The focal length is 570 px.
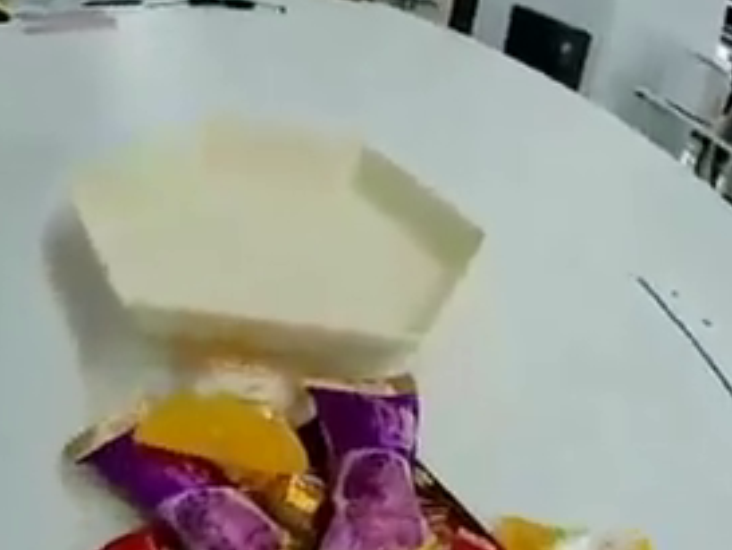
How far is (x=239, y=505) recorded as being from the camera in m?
0.152

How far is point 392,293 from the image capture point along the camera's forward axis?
290 millimetres

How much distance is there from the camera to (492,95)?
2.750ft

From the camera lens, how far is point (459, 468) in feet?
0.703

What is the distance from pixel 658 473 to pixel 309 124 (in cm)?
39.0

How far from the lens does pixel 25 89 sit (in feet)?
1.603

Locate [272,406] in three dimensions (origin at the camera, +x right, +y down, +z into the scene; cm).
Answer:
(-2.9, 4.1, 17.4)

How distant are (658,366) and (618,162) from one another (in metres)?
0.505

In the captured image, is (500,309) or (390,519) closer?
(390,519)

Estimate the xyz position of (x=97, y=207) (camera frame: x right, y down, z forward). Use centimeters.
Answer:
(-13.9, -4.0, 27.9)

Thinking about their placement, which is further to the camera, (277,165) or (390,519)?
(277,165)

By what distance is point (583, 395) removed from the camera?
278 millimetres

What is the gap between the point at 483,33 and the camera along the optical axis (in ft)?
10.783

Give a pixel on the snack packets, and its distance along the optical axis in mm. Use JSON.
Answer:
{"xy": [258, 527], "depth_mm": 149}

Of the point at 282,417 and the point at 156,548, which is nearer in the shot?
the point at 156,548

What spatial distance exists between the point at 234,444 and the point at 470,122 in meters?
0.574

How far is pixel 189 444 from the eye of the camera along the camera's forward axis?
0.524 ft

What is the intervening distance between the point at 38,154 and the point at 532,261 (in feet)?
1.170
